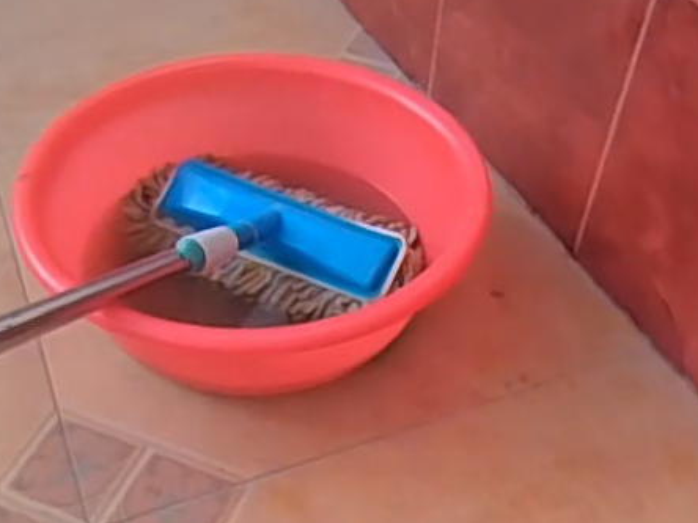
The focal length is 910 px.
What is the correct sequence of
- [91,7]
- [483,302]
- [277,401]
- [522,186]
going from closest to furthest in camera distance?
[277,401] → [483,302] → [522,186] → [91,7]

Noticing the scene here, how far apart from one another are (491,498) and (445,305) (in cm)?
20.5

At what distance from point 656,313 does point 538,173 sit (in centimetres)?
19.2

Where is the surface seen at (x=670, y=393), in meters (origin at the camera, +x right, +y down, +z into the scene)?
(0.266, 0.110, 0.775)

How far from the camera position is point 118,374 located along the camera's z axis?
0.76 metres

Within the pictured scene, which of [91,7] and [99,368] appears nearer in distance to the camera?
[99,368]

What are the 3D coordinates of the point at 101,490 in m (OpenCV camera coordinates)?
(-0.187, 0.174, 0.674)

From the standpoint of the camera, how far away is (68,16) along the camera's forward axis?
3.860 ft

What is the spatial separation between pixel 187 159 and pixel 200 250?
21.7 cm

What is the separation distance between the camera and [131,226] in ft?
2.79

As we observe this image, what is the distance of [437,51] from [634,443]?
51.1 cm

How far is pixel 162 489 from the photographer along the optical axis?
0.68 meters

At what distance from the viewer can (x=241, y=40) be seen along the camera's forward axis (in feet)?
3.79

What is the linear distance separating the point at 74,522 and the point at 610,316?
1.607ft

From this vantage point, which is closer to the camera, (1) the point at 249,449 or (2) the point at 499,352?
(1) the point at 249,449

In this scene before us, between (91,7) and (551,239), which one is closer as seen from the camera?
(551,239)

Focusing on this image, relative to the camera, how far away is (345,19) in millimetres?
1207

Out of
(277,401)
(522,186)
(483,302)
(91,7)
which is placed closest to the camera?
(277,401)

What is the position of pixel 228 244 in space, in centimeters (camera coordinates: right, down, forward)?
(-9.9, -1.4, 74.3)

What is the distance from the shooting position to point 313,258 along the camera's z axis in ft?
2.62

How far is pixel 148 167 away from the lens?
2.924 ft

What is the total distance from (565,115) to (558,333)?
0.665 ft

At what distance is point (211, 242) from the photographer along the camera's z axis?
0.73 m
